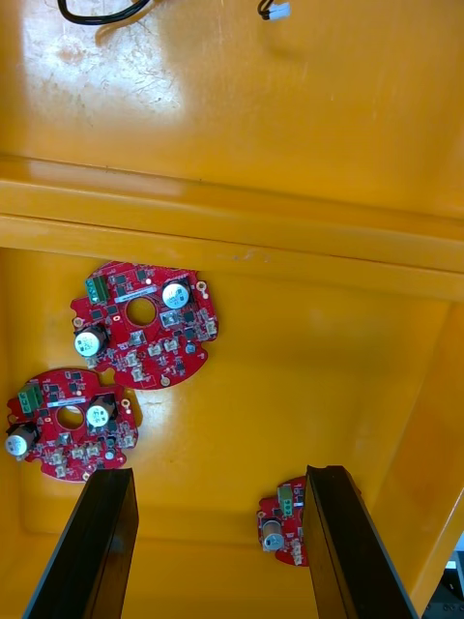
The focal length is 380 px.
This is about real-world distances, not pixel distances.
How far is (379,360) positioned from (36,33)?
0.29 m

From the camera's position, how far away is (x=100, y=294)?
23.8 centimetres

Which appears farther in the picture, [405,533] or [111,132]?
[405,533]

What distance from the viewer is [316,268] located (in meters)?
0.18

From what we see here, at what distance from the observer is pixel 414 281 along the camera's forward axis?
7.27 inches

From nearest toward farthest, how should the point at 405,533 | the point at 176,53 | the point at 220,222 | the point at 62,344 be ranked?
the point at 220,222 < the point at 176,53 < the point at 62,344 < the point at 405,533

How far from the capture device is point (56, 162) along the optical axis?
0.22m

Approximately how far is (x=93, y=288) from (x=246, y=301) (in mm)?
98

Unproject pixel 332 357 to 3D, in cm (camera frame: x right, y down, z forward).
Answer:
(7.8, 4.1, 27.1)

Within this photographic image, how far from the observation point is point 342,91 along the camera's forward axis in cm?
21.1

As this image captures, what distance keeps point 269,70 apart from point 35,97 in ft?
0.42

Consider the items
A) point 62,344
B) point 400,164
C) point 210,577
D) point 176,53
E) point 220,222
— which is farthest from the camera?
point 210,577

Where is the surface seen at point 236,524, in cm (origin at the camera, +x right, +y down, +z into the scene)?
(1.2, 19.6, 32.9)

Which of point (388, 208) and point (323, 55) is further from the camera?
point (388, 208)

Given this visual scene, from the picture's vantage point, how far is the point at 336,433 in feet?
0.97

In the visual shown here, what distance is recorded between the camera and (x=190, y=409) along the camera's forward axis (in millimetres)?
282

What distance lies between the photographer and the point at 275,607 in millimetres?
314

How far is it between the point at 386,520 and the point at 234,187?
0.29 meters

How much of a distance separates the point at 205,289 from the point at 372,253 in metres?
0.10

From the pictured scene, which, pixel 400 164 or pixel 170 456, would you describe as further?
pixel 170 456

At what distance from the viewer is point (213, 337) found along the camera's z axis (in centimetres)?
24.9

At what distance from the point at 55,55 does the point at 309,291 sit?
0.20 metres

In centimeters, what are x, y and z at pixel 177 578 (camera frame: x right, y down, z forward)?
(-3.8, 23.5, 31.6)
